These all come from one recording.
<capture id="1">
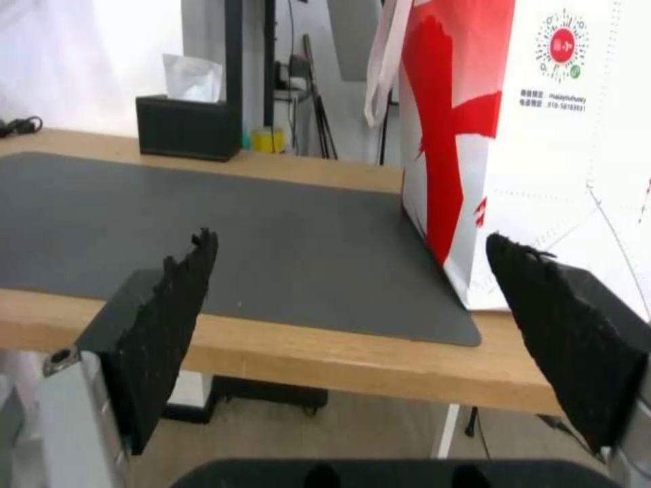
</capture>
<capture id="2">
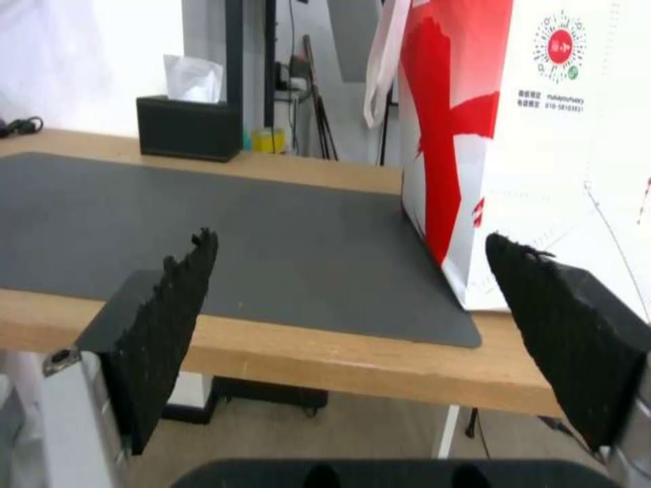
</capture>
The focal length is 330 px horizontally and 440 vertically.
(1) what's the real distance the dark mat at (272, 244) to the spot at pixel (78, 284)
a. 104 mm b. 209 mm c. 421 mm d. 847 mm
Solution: b. 209 mm
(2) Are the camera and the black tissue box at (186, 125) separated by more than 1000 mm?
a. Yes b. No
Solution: b. No
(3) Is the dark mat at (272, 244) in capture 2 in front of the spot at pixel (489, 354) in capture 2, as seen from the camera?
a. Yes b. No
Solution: b. No
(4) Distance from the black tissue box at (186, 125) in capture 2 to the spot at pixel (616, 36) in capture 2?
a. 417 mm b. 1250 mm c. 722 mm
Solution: c. 722 mm
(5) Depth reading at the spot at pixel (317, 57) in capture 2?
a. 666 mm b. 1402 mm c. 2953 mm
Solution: c. 2953 mm
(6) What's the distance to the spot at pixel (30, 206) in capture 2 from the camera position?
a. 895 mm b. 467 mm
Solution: b. 467 mm
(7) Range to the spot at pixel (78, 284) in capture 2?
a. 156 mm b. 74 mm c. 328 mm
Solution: c. 328 mm
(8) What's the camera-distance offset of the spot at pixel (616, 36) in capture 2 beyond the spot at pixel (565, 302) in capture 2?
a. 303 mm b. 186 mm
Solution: b. 186 mm
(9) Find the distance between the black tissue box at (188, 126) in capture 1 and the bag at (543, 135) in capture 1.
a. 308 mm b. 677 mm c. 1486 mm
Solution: b. 677 mm
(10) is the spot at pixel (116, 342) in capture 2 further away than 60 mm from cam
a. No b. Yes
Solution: b. Yes
